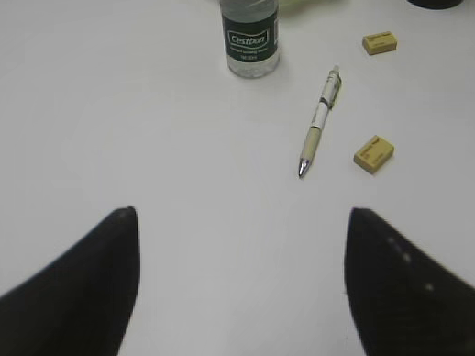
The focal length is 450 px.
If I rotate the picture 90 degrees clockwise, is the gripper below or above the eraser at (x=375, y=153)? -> above
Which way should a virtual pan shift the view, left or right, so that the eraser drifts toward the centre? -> right
